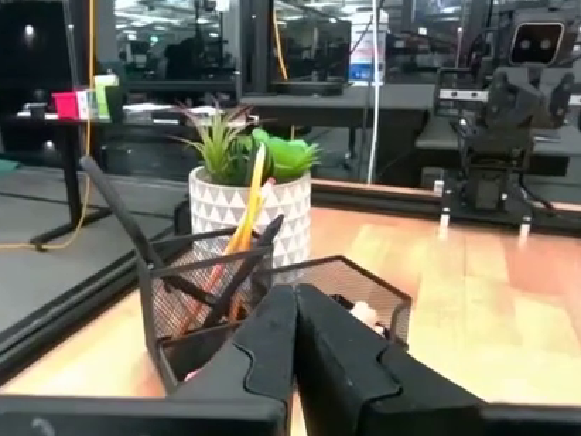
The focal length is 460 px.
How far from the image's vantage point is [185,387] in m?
0.060

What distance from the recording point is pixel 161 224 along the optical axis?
3013 mm

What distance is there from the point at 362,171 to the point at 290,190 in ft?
2.189

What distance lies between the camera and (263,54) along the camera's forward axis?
115.3 centimetres

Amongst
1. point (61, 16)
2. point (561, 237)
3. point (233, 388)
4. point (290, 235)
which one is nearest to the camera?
point (233, 388)

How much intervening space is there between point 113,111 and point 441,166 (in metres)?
1.765

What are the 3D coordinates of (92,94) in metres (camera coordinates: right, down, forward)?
(-1.007, -0.631, 2.235)

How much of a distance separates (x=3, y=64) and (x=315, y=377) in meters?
4.740

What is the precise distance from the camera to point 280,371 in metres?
0.065

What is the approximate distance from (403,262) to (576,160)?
613 mm

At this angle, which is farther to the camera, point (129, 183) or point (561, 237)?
point (129, 183)

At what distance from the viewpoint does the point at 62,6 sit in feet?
11.626

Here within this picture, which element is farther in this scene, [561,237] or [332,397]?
[561,237]

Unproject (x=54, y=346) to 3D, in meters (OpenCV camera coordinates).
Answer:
(-0.212, 0.115, 0.388)

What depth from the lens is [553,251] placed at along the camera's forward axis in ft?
2.117

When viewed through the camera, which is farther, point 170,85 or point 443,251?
point 170,85

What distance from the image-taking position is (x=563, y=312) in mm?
490

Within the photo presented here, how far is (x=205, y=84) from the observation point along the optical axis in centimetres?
351.7

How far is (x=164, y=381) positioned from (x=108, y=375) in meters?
0.061

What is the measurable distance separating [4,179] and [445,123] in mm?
4039

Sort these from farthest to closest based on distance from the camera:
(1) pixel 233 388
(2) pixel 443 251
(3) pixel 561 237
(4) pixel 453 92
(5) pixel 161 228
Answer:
1. (5) pixel 161 228
2. (3) pixel 561 237
3. (2) pixel 443 251
4. (4) pixel 453 92
5. (1) pixel 233 388

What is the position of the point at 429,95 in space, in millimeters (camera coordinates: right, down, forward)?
(347, -310, 1212)

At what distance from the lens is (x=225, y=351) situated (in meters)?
0.070
